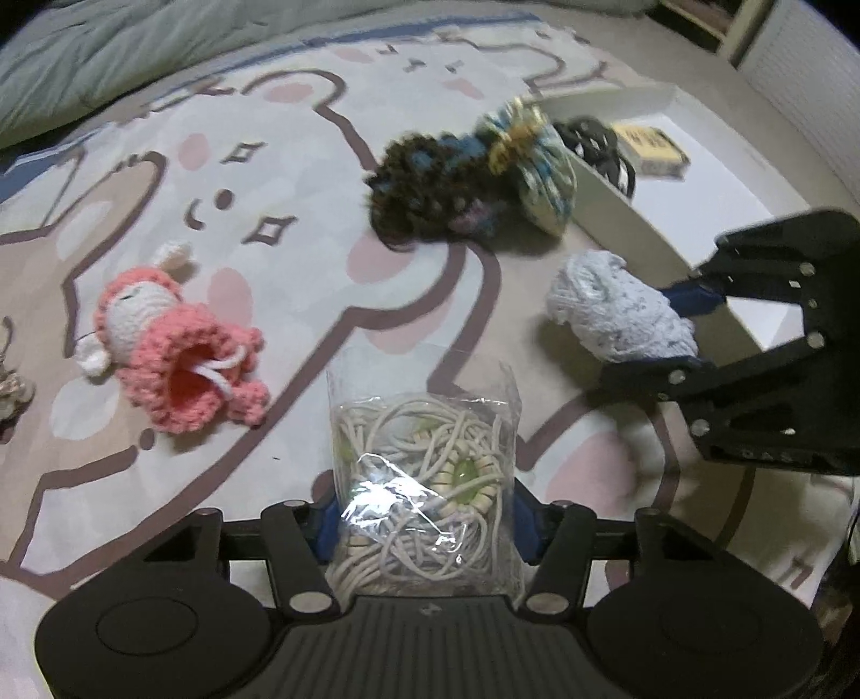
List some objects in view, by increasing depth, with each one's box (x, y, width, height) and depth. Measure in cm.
- pink crochet doll: [75, 244, 194, 189]; 15.1 cm
- black cord bundle: [553, 117, 83, 82]; 23.5 cm
- small yellow box: [612, 123, 78, 55]; 27.2 cm
- white box: [536, 83, 273, 278]; 27.3 cm

